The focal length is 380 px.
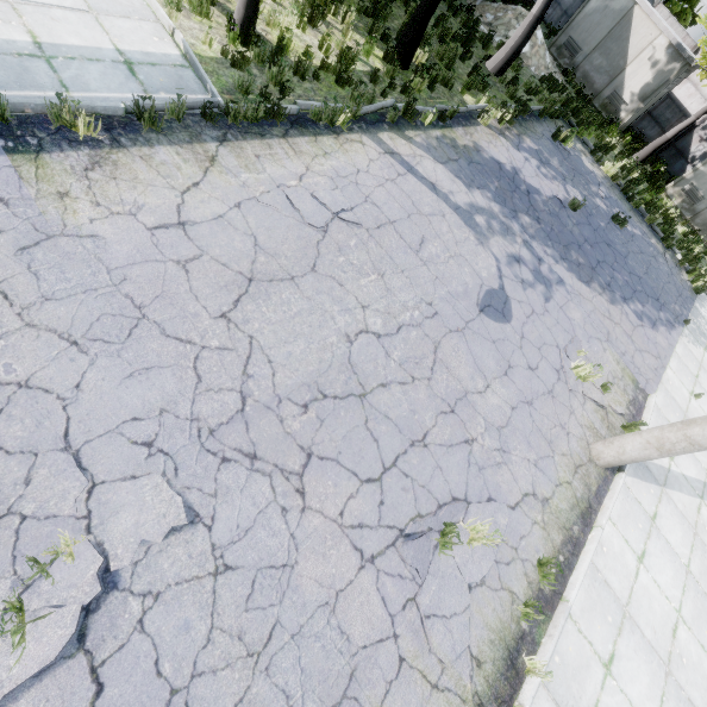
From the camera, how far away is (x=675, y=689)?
18.4 ft

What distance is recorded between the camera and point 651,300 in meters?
11.4

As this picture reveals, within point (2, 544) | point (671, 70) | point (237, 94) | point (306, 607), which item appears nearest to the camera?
point (2, 544)

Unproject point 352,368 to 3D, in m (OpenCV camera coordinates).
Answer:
(0.00, 0.20, 5.30)

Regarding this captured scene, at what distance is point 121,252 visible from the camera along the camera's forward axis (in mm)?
4476

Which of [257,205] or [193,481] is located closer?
[193,481]

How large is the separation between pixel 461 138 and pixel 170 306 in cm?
893

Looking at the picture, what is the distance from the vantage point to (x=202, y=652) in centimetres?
338

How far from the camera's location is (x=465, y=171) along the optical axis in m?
9.22

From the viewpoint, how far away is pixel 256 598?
3714mm

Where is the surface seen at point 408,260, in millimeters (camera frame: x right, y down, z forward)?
(1007, -1694, 6820)

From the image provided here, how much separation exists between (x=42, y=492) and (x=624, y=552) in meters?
8.04

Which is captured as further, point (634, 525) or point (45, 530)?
point (634, 525)

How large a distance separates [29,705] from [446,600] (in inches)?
151

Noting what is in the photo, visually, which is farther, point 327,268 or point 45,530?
point 327,268

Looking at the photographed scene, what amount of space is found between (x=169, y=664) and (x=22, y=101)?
6.14 meters

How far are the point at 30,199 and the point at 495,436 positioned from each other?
678 cm

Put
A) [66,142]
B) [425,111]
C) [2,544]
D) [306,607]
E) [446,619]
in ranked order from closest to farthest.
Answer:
[2,544], [306,607], [446,619], [66,142], [425,111]

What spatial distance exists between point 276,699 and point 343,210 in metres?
6.37

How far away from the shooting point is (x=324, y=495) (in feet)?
14.4

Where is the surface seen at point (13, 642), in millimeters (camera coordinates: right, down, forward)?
(-2328, 1978, 2724)

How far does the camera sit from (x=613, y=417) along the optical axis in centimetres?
780

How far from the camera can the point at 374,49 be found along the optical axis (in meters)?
9.15
